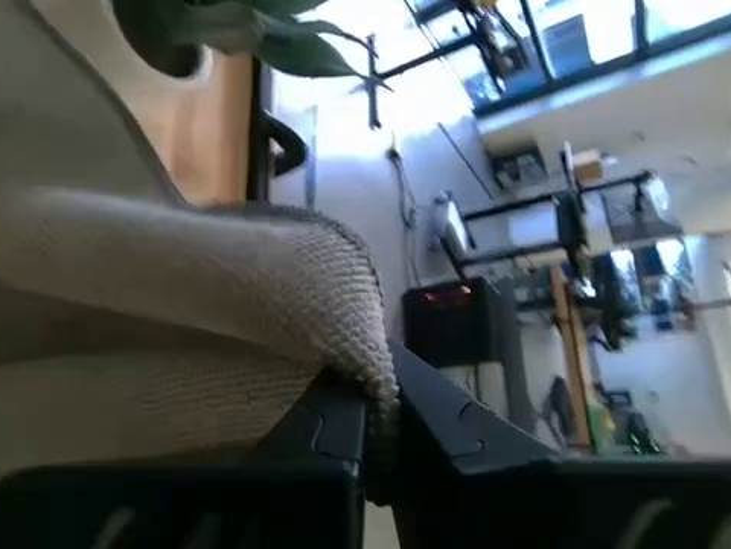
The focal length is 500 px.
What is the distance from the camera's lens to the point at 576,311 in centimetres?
320.7

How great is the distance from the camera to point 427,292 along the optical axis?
3169 mm

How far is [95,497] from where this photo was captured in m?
0.03

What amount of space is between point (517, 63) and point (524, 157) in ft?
9.10

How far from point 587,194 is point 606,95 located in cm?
202.2

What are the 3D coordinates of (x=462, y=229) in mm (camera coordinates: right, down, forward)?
(742, -348, 3928)

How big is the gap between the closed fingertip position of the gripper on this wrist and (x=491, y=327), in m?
2.94

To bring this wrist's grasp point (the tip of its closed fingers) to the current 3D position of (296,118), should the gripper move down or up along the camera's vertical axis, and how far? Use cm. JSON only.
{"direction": "up", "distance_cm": 80.1}

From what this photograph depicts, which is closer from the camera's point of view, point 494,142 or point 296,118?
point 296,118

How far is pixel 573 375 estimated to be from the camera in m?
2.95

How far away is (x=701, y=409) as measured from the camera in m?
4.54

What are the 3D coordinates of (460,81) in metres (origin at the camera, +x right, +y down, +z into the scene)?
(0.986, -2.017, 5.281)

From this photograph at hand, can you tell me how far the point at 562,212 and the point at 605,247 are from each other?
358 mm

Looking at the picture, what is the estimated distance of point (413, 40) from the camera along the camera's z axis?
3.89 m

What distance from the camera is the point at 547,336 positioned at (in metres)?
3.62

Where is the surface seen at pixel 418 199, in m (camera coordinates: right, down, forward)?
(0.380, -0.555, 3.707)

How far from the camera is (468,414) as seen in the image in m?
0.07

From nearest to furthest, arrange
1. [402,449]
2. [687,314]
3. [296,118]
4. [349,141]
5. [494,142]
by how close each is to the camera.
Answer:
[402,449]
[296,118]
[349,141]
[687,314]
[494,142]

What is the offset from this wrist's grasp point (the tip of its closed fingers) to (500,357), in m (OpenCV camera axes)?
(0.778, 0.467, 2.850)

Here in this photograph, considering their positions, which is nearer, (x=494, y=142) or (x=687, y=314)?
(x=687, y=314)

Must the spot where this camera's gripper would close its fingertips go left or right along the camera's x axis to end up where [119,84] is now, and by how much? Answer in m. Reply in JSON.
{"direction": "left", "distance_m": 0.177}

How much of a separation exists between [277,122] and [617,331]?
3.59m

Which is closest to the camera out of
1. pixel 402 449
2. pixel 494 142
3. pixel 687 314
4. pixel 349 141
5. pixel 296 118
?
pixel 402 449

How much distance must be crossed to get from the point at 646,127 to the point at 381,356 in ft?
19.43

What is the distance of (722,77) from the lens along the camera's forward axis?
180.78 inches

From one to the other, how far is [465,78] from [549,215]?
2.01 metres
